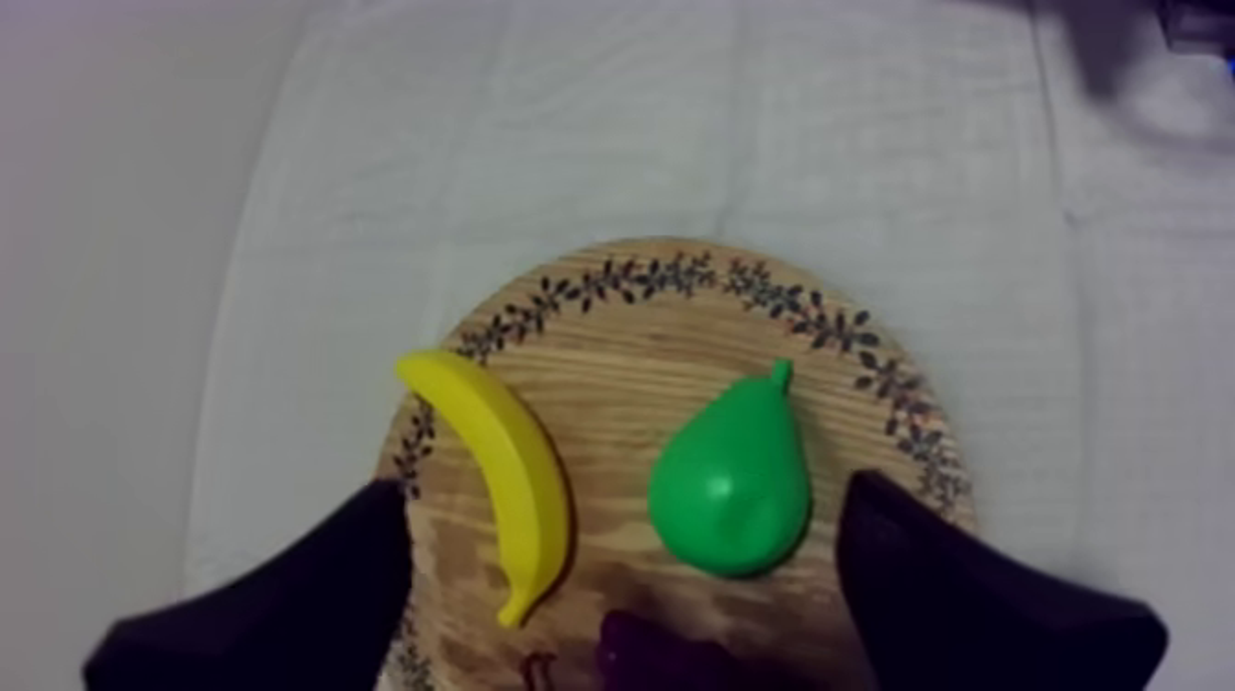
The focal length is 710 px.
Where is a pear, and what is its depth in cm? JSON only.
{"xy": [730, 480], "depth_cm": 27.7}
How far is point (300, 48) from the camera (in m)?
0.613
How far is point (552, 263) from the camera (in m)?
0.401
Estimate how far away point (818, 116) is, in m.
0.368
